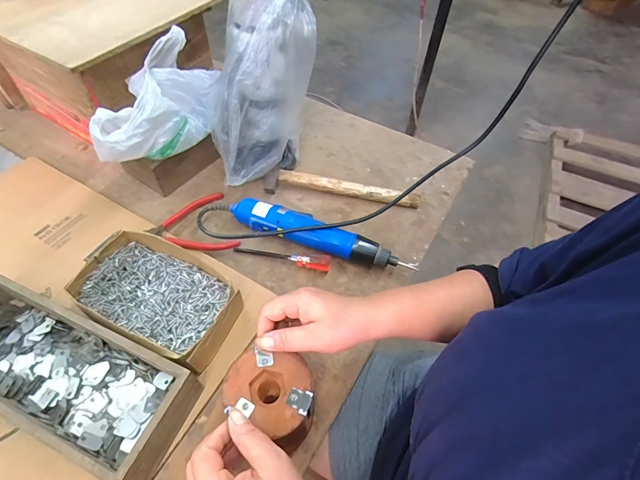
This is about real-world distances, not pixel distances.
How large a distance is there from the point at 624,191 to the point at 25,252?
1.909m

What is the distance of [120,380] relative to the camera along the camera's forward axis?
1.184 ft

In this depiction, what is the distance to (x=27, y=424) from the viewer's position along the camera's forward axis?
31.1 centimetres

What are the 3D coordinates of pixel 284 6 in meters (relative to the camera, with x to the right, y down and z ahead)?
(-0.046, -0.301, 0.457)

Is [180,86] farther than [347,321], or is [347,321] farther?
[180,86]

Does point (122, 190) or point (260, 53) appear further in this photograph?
point (122, 190)

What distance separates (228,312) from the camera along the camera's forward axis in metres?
0.393

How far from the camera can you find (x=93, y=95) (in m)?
0.498

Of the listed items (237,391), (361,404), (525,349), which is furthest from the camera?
(361,404)

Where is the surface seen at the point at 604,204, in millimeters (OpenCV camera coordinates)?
(1092, -137, 1381)

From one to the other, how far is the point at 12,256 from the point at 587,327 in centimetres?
63.2

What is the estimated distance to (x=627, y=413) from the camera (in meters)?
0.146

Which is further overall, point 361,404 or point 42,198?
point 42,198

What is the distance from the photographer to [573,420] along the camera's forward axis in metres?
0.158

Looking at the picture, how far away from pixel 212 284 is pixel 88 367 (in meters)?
0.150

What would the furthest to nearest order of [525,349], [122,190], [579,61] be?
[579,61]
[122,190]
[525,349]

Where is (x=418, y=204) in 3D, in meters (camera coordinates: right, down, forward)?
(0.156, -0.056, 0.568)

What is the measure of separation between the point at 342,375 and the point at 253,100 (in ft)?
1.396

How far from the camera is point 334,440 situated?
448 mm

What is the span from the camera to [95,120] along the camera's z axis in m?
0.426

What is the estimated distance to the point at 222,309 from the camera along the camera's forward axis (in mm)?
390

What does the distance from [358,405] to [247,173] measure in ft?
1.164

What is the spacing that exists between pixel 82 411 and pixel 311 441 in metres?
0.226
